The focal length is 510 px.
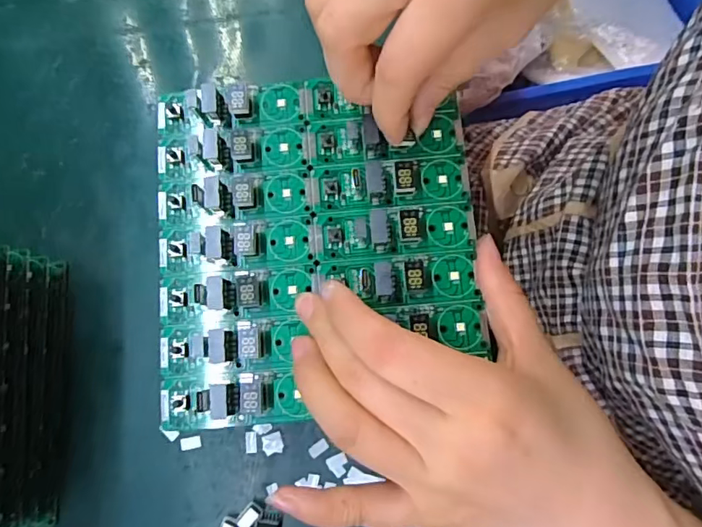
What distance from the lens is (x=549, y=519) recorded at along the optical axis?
190 mm

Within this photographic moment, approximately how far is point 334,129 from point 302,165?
2.2 centimetres

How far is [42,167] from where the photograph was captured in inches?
12.70

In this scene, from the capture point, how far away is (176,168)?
231 millimetres

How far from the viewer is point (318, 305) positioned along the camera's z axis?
0.202 metres

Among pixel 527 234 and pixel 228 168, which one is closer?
pixel 228 168

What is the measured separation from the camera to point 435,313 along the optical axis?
0.215m

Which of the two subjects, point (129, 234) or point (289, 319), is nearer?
point (289, 319)

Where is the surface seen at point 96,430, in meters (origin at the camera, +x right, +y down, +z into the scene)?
(-0.148, 0.097, 0.300)

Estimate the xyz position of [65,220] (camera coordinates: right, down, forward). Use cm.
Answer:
(-17.5, -2.6, 31.6)

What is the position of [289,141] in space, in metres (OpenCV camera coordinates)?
(-0.028, -0.055, 0.232)

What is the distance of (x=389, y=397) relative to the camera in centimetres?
17.4

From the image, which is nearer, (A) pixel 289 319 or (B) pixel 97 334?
(A) pixel 289 319

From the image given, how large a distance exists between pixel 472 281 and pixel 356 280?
0.162ft

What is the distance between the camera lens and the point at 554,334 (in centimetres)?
33.0

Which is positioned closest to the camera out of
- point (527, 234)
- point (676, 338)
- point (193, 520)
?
point (676, 338)

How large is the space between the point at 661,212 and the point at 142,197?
0.916 ft

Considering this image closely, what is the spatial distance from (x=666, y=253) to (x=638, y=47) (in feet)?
2.847

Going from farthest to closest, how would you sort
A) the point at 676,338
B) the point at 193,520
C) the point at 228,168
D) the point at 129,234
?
the point at 129,234, the point at 193,520, the point at 228,168, the point at 676,338

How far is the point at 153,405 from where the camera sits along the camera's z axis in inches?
11.77

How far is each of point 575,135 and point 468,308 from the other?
10.30 inches

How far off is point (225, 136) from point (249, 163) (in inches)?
0.69

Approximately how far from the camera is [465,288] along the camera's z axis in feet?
0.710
